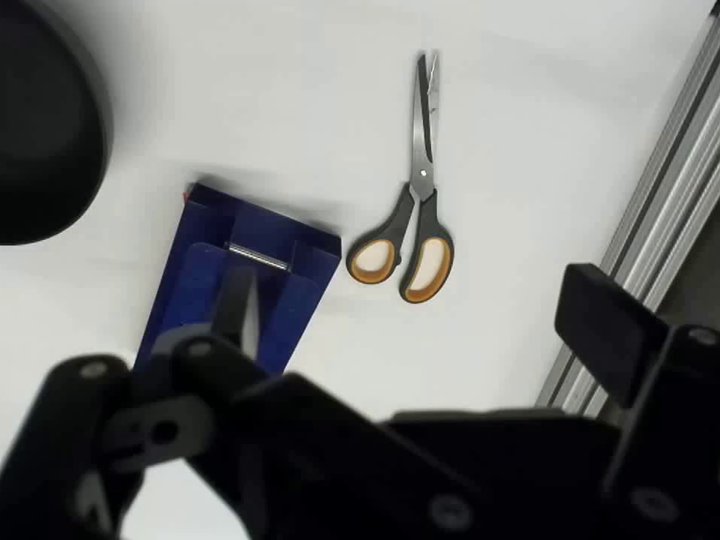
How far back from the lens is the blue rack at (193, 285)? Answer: around 0.434 metres
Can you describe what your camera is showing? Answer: My camera looks down on a white surface holding a pair of scissors, a dark blue box-like object with a metal rod, and part of a round black object, with metal profile along the right side and my black gripper in the foreground.
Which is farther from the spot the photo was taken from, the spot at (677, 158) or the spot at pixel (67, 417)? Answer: the spot at (677, 158)
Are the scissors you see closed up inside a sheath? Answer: No, the scissors are lying uncovered with their blades exposed.
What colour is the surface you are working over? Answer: The surface is white.
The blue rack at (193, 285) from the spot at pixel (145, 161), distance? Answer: around 0.105 metres
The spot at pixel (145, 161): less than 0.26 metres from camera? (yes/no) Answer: no
